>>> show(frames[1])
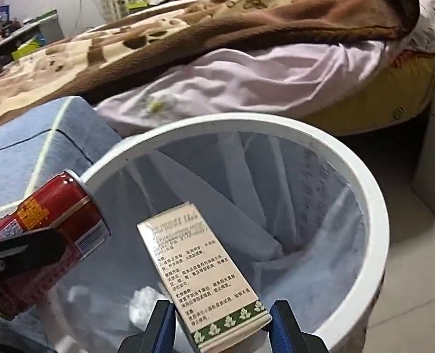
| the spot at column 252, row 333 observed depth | 4 inches |
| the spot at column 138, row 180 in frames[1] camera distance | 11 inches |
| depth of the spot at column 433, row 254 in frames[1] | 26 inches |
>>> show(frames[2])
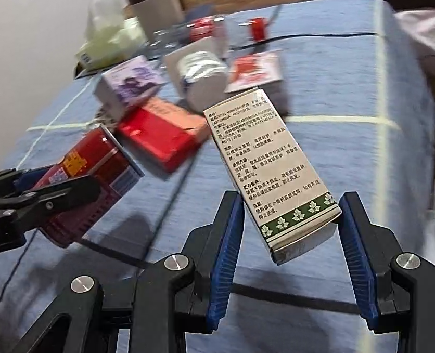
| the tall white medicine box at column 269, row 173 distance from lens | 5 inches |
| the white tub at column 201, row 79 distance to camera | 12 inches |
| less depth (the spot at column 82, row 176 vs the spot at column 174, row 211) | the spot at column 82, row 176 |
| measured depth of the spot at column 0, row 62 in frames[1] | 81 inches |
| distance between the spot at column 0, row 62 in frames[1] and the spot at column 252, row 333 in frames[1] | 114 inches |
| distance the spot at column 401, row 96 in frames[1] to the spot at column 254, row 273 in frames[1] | 24 inches |
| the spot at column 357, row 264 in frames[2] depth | 3 inches |
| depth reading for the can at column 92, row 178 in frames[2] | 8 inches |
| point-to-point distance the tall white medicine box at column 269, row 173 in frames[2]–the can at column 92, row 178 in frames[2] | 5 inches |
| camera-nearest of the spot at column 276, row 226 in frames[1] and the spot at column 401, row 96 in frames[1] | the spot at column 276, row 226 in frames[1] |
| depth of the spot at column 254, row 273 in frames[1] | 13 inches |
